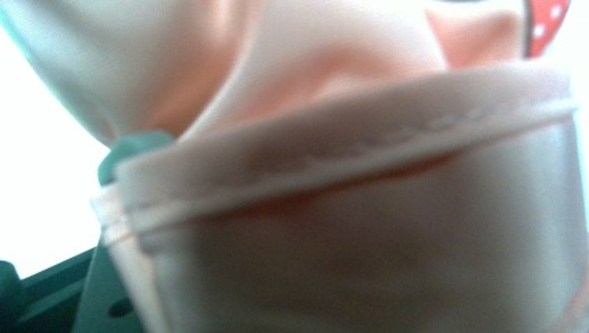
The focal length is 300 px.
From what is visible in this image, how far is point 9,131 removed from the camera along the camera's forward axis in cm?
27.4

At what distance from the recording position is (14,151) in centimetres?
27.5

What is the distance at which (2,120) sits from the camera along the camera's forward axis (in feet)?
0.89

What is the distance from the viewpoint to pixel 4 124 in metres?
0.27

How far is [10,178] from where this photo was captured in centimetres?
27.1

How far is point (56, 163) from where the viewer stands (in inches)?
10.97
